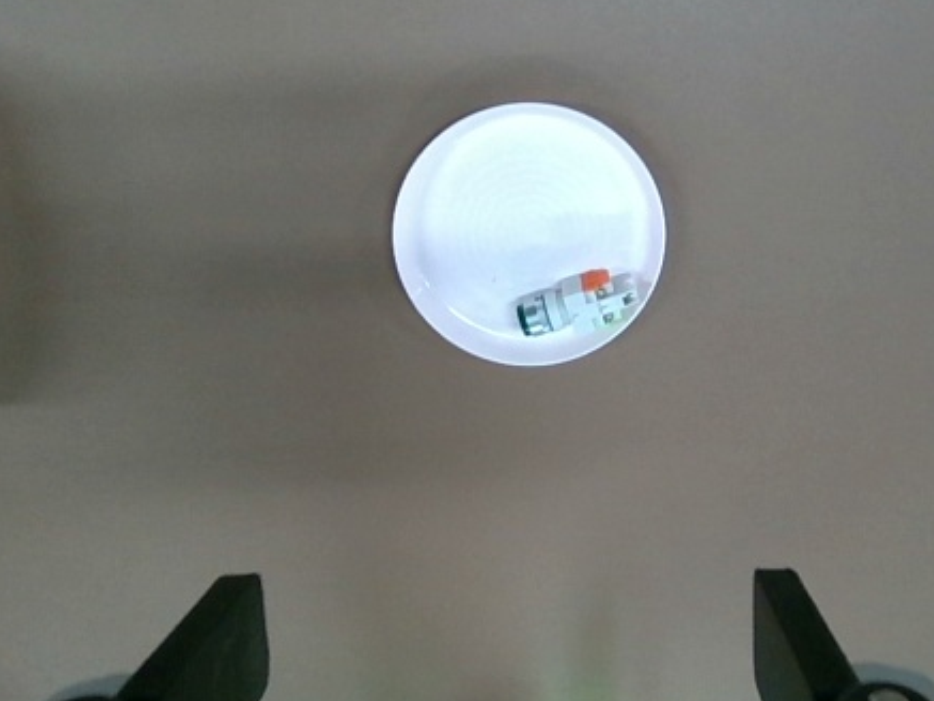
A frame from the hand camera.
* **the pink plate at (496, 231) left/right of gripper:** left
* **forward gap from the jaw tips along the gripper's pointing direction to the pink plate (millimetres):** 419
* **the pink plate vertical misalignment, end effector frame (millimetres):** up: 49
